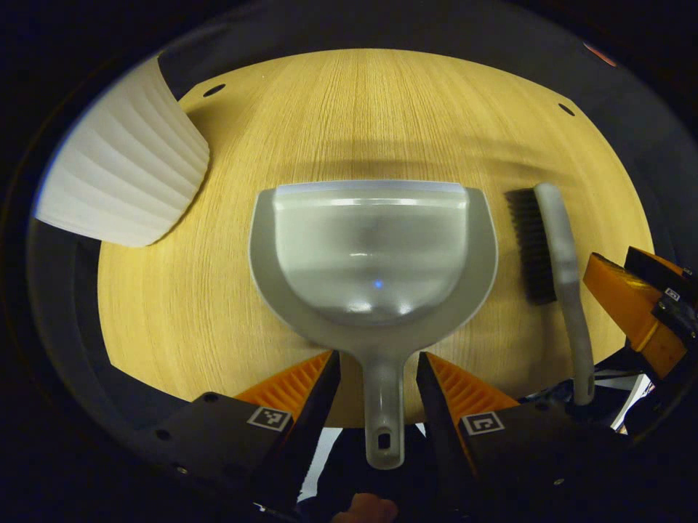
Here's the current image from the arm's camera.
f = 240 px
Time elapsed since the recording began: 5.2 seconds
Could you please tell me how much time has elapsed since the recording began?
5.2 seconds
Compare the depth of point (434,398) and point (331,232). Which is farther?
Point (331,232).
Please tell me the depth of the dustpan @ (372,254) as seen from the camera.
Approx. 152 millimeters.
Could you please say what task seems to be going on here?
A gripper seems to be picking up or placing a dustpan by its handle on the table.
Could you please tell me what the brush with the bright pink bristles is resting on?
The brush actually has dark bristles, and it is resting on a wooden table.
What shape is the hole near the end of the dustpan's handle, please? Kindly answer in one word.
Rectangular
